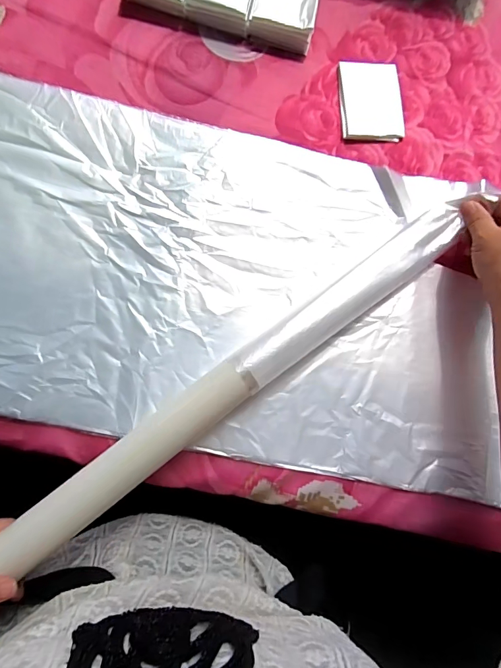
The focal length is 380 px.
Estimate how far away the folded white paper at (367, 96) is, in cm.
39.8
